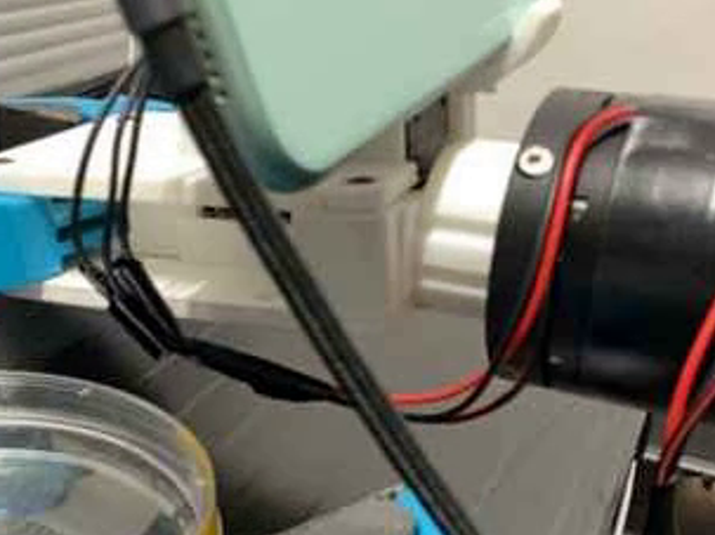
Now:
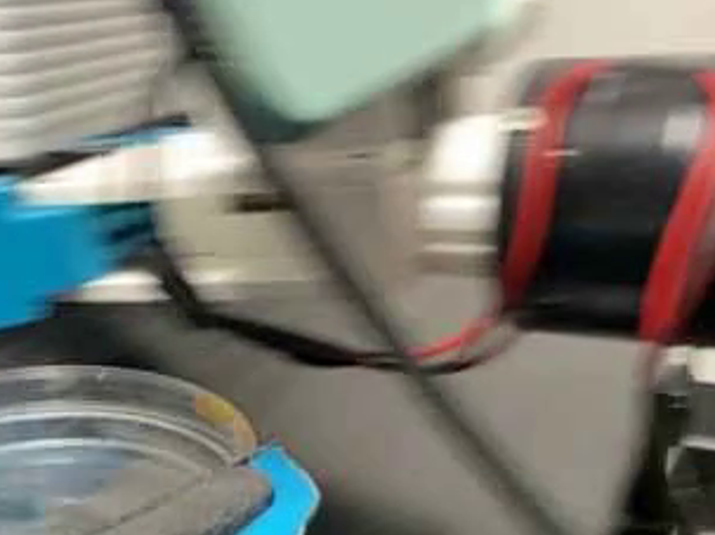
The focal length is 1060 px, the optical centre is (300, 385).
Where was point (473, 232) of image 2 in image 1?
[476, 274]
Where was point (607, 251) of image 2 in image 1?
[627, 317]
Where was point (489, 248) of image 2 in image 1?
[492, 294]
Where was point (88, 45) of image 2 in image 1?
out of view
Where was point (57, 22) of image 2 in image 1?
out of view
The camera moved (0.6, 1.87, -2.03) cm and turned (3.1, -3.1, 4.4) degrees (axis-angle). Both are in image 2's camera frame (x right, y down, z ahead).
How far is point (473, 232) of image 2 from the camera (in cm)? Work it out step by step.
Match in image 1: (476, 274)
Lens distortion: small
Without the rotation = (476, 274) rotated by (-3.1, 3.1, -4.4) degrees = (528, 315)
Parallax in y = 315 - 232 = 83 px
Pixels from centre = 315 - 385 = -70 px
Depth = (focal length · move down - pixels from centre · move ahead) / parallax = (1060 · 1.87 - (-70) · (-2.03)) / 83 = (1982.2 - 142.1) / 83 = 1840.1 / 83 = 22.2 cm
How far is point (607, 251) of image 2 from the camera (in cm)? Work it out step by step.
Match in image 1: (627, 317)
Lens distortion: small
Without the rotation = (627, 317) rotated by (-3.1, 3.1, -4.4) degrees = (686, 346)
Parallax in y = 346 - 251 = 95 px
Pixels from centre = 346 - 385 = -39 px
Depth = (focal length · move down - pixels from centre · move ahead) / parallax = (1060 · 1.87 - (-39) · (-2.03)) / 95 = (1982.2 - 79.17) / 95 = 1903.03 / 95 = 20.0 cm
